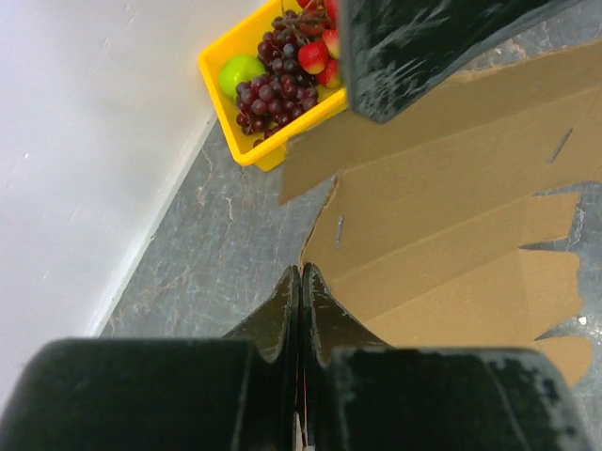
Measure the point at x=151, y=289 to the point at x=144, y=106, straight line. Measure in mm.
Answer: 274 mm
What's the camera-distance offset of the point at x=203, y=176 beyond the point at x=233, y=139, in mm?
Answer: 89 mm
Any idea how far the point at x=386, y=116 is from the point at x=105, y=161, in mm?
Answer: 536 mm
